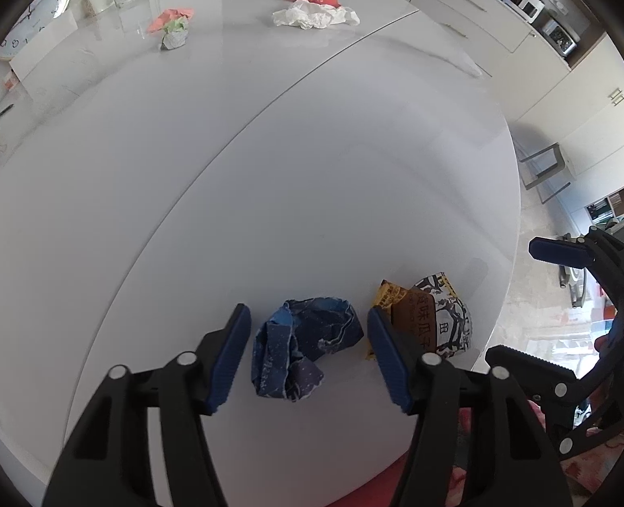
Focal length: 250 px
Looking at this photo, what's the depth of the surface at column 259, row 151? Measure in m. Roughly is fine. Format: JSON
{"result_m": 0.15}
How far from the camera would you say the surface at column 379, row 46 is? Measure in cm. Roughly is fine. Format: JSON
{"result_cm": 21}
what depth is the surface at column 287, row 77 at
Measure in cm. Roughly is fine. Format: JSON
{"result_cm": 17}
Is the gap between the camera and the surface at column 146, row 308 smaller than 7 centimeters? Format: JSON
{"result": false}
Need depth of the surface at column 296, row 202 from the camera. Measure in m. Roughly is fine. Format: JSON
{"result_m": 0.14}
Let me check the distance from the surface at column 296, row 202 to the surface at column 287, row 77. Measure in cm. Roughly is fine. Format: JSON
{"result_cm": 12}
